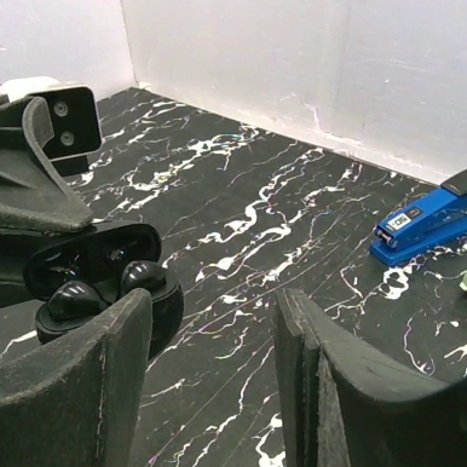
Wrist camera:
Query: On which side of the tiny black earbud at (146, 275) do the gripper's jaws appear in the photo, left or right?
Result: Right
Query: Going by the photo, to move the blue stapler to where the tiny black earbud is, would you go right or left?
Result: Left
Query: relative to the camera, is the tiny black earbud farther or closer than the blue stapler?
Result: Closer
